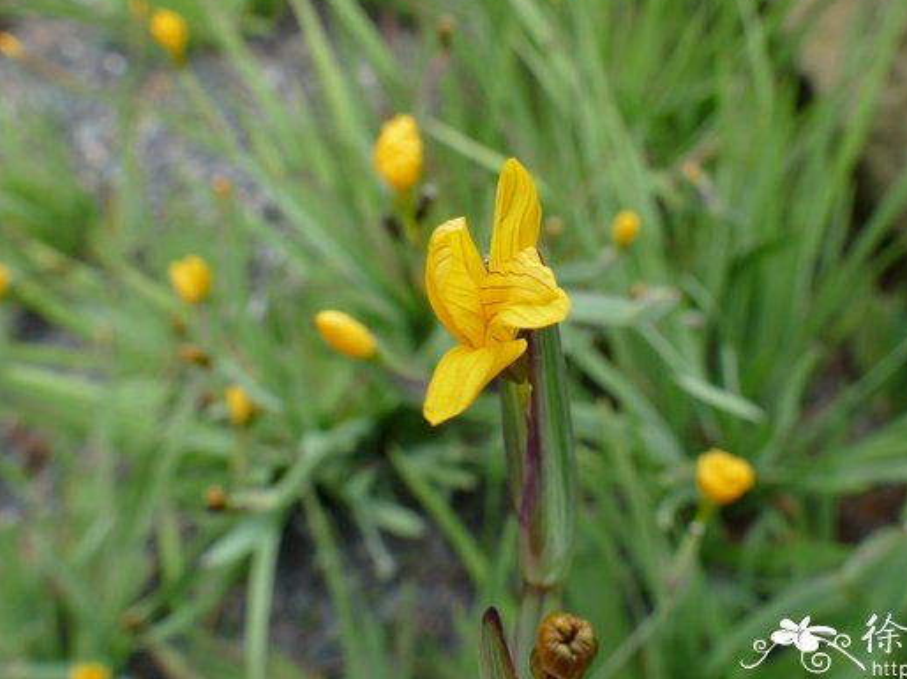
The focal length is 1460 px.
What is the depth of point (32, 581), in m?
0.26
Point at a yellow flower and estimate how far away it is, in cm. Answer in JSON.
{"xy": [489, 293], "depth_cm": 12.7}
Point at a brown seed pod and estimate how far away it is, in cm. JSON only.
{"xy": [562, 651], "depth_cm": 12.9}
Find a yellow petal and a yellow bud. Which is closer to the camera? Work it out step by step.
Yellow petal: pixel (456, 281), depth ≈ 12.8 cm
Yellow bud: pixel (399, 152), depth ≈ 19.6 cm
Compare the depths: 12.8 < 19.6
Closer to the camera: yellow petal
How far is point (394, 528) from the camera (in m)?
0.27
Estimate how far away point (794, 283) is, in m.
0.27
